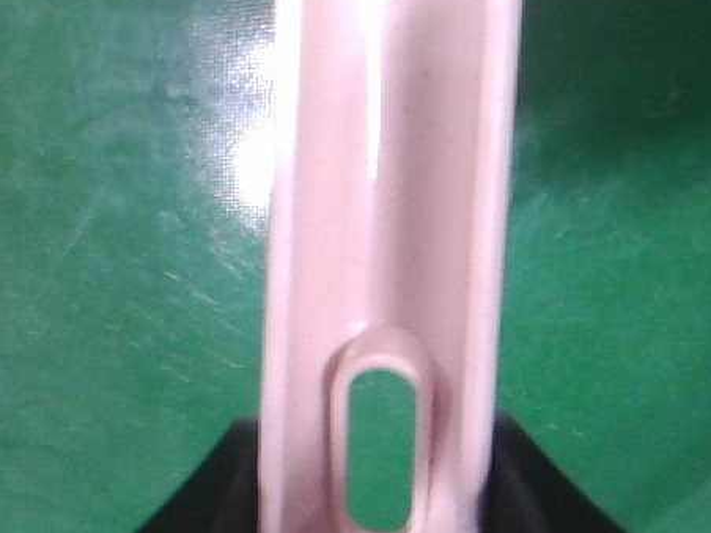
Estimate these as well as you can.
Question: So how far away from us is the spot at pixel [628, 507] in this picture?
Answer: 23.7 cm.

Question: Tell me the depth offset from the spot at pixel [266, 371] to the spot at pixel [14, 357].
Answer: 15.5 cm.

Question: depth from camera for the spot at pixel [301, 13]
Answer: 10.1 cm.

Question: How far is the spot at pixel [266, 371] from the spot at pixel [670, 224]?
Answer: 13.1 cm.

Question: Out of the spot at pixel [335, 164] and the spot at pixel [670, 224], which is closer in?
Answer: The spot at pixel [335, 164].

